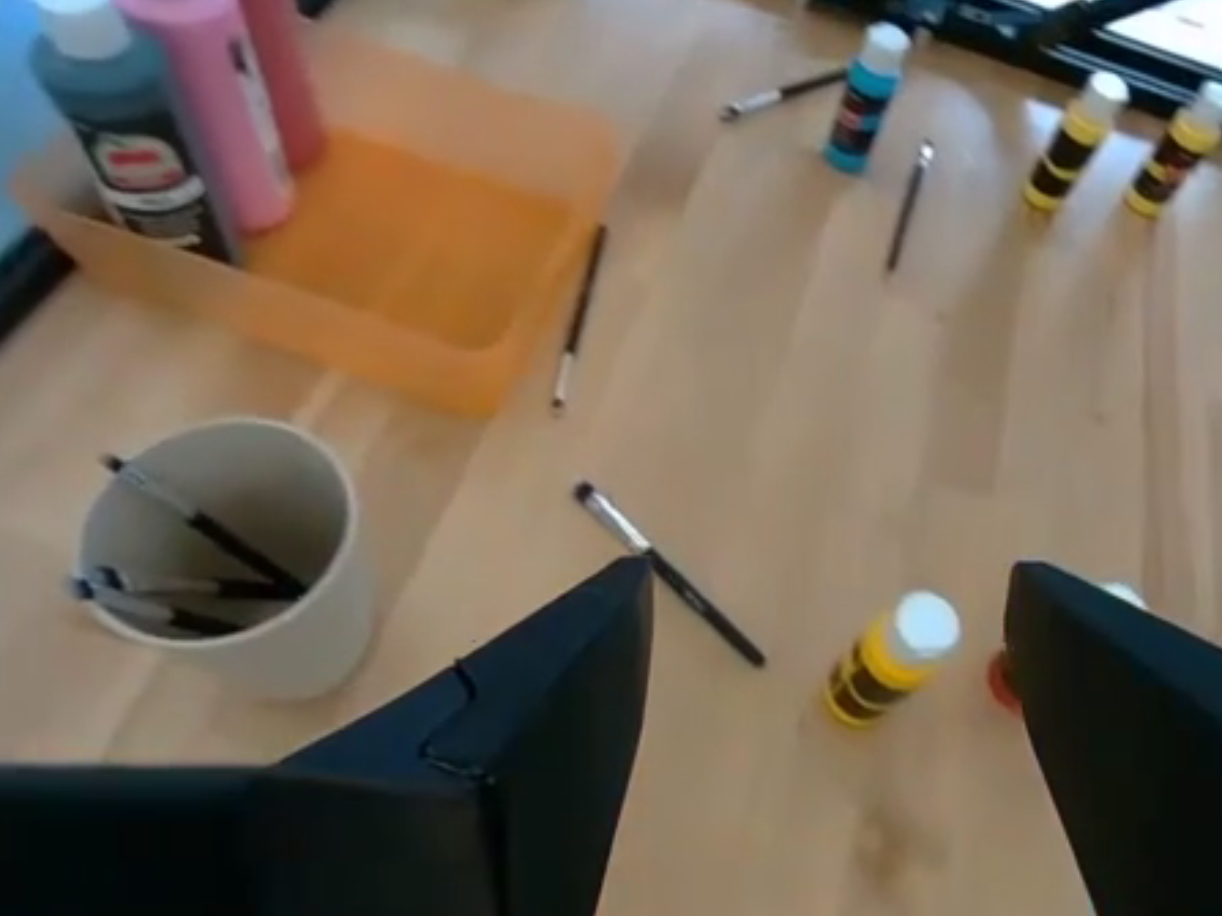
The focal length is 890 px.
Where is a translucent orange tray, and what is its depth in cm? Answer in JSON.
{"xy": [405, 283], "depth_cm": 51.1}
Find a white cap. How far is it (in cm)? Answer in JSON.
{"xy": [86, 25], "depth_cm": 35.4}
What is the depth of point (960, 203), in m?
0.646
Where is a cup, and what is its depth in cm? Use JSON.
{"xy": [241, 466], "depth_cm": 32.9}
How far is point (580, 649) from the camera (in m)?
0.078
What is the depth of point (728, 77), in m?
0.668
